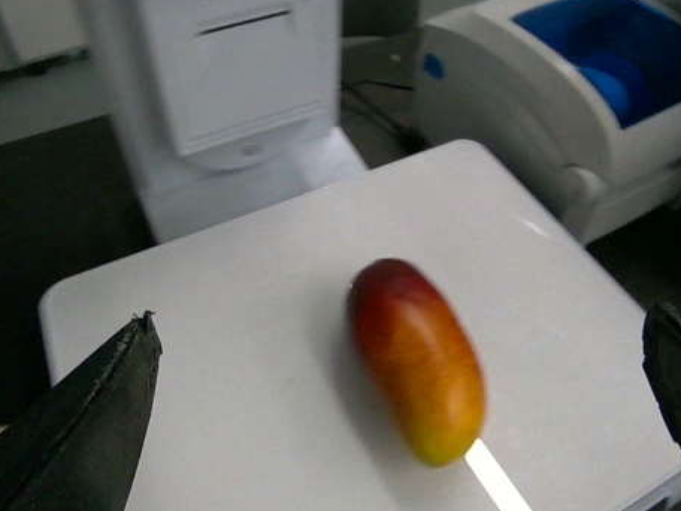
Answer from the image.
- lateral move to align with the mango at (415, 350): right by 3.0 centimeters
